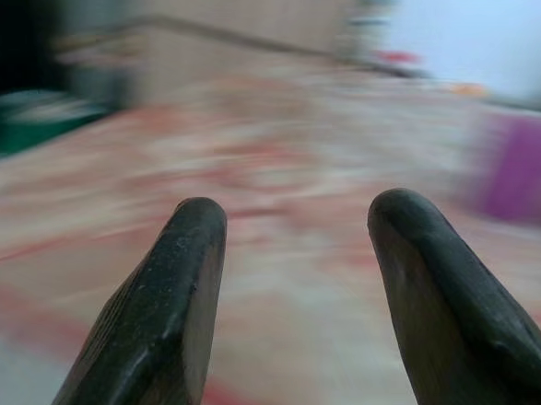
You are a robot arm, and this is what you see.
From where the picture was taken, pixel (124, 144) is about 33cm away.
Of pixel (61, 179) and pixel (145, 137), the one sitting further away is pixel (145, 137).
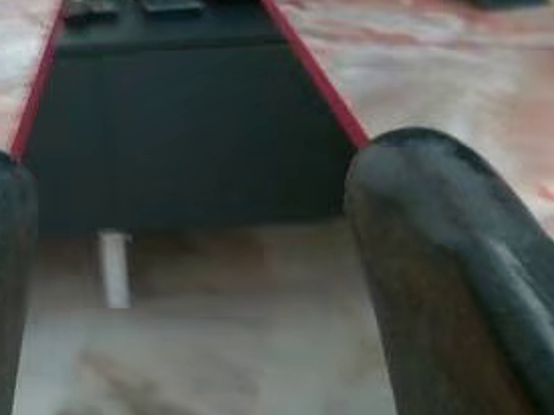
From where the picture was taken, pixel (550, 287) is about 7cm away.
Of pixel (512, 216) and pixel (432, 67), the one sitting further away is pixel (432, 67).
